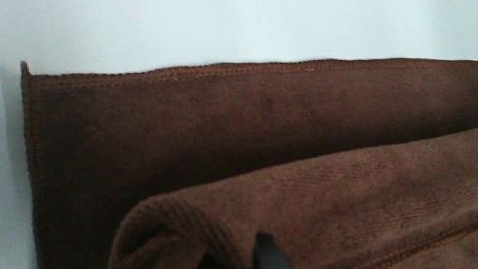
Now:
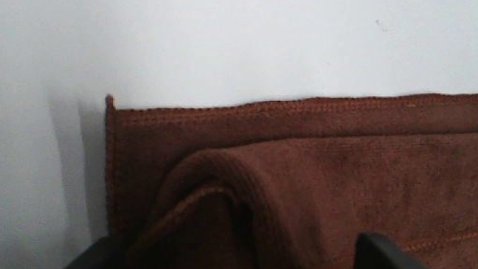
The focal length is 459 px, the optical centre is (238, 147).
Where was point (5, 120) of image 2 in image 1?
[4, 57]
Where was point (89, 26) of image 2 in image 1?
out of view
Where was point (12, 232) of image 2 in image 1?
[12, 146]
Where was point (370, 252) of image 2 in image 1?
on the gripper
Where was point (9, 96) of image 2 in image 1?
[8, 38]
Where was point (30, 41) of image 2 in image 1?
out of view
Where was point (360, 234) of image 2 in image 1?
on the gripper
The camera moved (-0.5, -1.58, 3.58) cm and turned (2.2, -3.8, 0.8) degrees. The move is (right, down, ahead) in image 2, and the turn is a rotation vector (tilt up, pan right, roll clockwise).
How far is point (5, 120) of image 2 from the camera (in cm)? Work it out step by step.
Same point in image 1: (4, 57)
Lens distortion: small
Corrected for the turn = (4, 57) rotated by (-2.2, 3.8, -0.8) degrees = (41, 81)
Parallax in y = 81 - 120 = -39 px
Pixels from centre = 81 - 147 = -66 px
Depth = (focal length × move down - pixels from centre × move ahead) / parallax = (459 × (-1.58) - (-66) × 3.58) / (-39) = (-725.22 - (-236.28)) / (-39) = -488.94 / (-39) = 12.5 cm
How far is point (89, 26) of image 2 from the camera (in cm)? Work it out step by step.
Same point in image 1: out of view, so can't triangulate
Depth ≈ 14.1 cm
